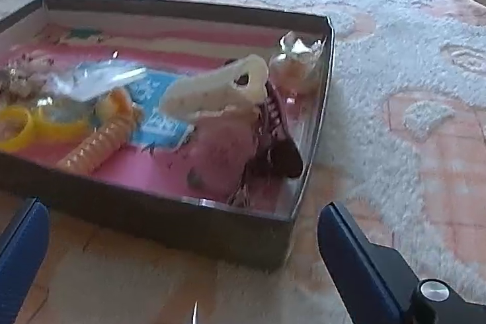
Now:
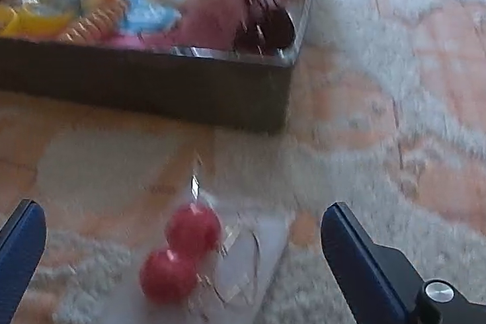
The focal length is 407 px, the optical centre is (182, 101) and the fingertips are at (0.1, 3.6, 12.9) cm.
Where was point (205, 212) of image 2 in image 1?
out of view
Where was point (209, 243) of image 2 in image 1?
out of view
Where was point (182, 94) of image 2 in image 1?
[187, 233]
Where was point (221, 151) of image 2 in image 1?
[221, 289]
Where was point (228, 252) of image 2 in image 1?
out of view
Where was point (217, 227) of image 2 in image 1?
out of view
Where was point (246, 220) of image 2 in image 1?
out of view
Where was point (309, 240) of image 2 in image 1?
out of view
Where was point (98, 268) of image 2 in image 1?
out of view
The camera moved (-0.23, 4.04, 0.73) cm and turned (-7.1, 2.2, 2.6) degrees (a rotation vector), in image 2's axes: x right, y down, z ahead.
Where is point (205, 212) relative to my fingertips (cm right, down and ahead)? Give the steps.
In image 1: out of view, so can't triangulate
Estimated depth ≈ 12.0 cm
Right of the camera = (x − centre x) × depth ÷ focal length = (205 − 182) × 12.0 ÷ 407 = 0.7 cm
Down from the camera = (y − centre y) × depth ÷ focal length = (212 − 101) × 12.0 ÷ 407 = 3.3 cm
Offset = (right, down, depth) − fingertips = (0.7, 3.3, 12.0) − (0.1, 3.6, 12.9) = (0.6, -0.3, -0.9) cm
Between the fingers? yes
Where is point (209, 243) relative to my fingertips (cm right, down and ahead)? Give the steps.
In image 1: out of view, so can't triangulate
Estimated depth ≈ 11.6 cm
Right of the camera ≈ 0.8 cm
Down from the camera ≈ 4.2 cm
Offset = (right, down, depth) − fingertips = (0.8, 4.2, 11.6) − (0.1, 3.6, 12.9) = (0.7, 0.6, -1.3) cm
Between the fingers? yes
